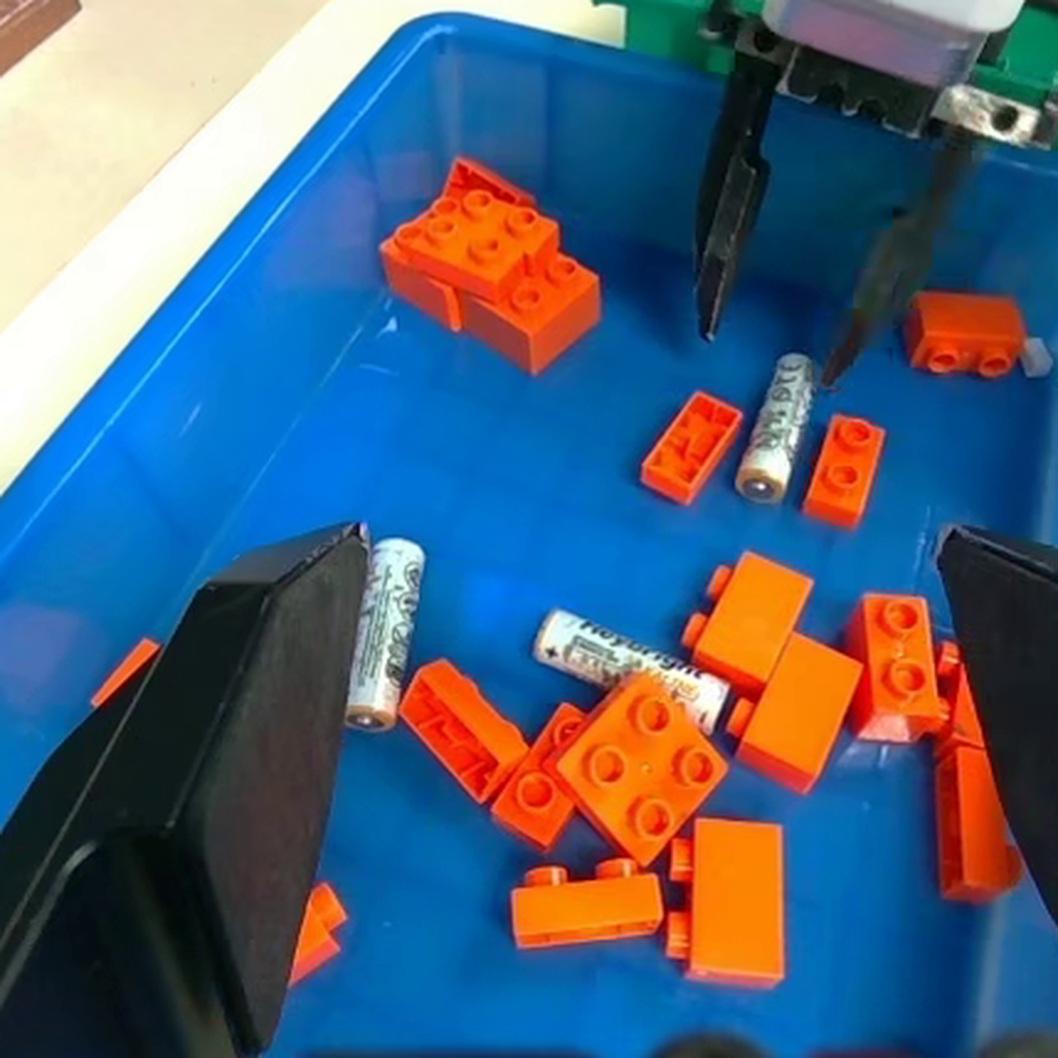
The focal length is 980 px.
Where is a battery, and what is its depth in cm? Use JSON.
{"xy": [580, 647], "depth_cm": 22.9}
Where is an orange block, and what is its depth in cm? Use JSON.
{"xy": [447, 713], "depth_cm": 22.4}
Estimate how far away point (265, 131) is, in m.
0.35
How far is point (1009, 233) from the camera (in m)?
0.28
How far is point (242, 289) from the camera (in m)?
0.24
